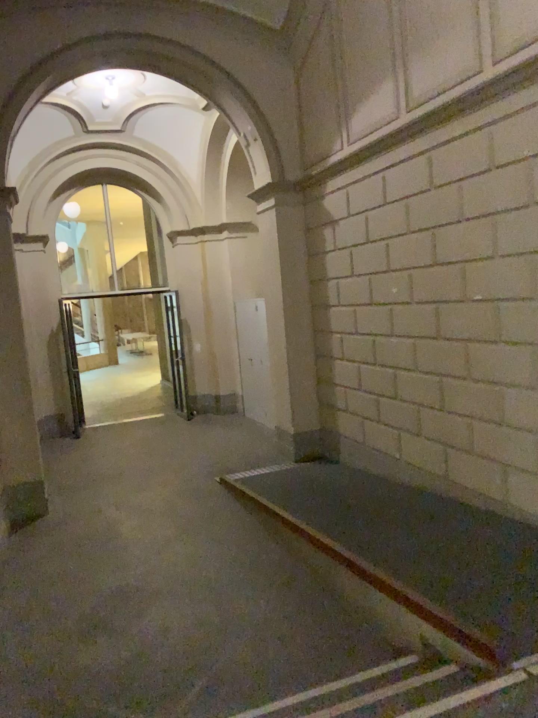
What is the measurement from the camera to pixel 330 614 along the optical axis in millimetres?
3568

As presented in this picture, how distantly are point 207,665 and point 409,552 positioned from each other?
135cm

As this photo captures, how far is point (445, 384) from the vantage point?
15.1ft

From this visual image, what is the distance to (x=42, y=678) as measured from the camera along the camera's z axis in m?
3.19

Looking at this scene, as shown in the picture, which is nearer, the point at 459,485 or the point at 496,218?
the point at 496,218

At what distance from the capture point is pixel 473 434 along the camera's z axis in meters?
4.32

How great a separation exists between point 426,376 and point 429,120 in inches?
76.9

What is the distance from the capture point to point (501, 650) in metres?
2.44

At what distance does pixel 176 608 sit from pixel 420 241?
10.5 feet

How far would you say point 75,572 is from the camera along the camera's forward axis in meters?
4.38

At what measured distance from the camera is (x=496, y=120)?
374cm

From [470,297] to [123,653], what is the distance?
3.16 m

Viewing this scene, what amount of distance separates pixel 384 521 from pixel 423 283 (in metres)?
1.86

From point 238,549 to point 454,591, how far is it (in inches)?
76.7

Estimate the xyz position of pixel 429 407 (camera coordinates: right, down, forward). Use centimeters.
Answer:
(130, 41, 489)

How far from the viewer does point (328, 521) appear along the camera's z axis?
14.8 feet

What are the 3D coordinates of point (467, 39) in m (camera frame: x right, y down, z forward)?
(1.30, -2.09, 3.93)

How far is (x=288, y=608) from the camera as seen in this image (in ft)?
12.0

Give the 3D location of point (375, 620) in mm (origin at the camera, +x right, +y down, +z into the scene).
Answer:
(582, 1450, 3291)
